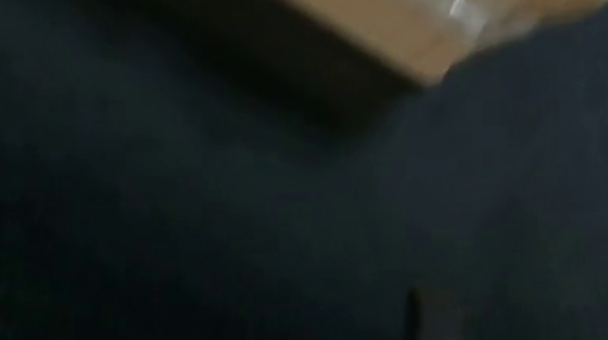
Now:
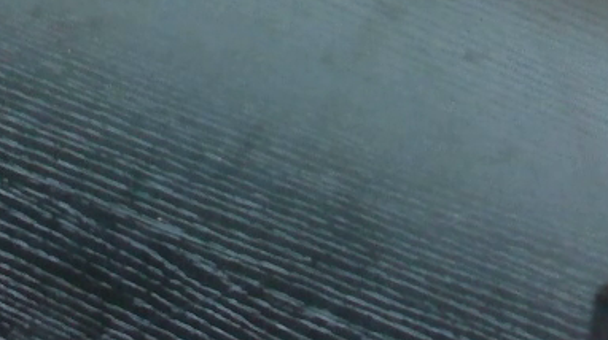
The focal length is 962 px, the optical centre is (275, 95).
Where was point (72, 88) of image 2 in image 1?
out of view
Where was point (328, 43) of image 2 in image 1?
[12, 203]
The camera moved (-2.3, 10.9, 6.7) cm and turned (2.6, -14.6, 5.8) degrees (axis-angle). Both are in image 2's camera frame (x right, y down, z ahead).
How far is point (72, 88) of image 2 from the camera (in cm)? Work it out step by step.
Match in image 1: out of view, so can't triangulate
Depth ≈ 42.8 cm
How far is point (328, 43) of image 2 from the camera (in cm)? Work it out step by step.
Match in image 1: (12, 203)
Lens distortion: small
Corrected for the turn = (12, 203) rotated by (-2.6, 14.6, -5.8) degrees = (276, 256)
Shift in y = 256 - 43 = 213 px
Pixels from centre = 256 - 95 = 161 px
Depth = (focal length × move down - pixels from centre × move ahead) / shift = (962 × 10.9 - 161 × 6.7) / 213 = (10485.8 - 1078.7) / 213 = 9407.1 / 213 = 44.2 cm
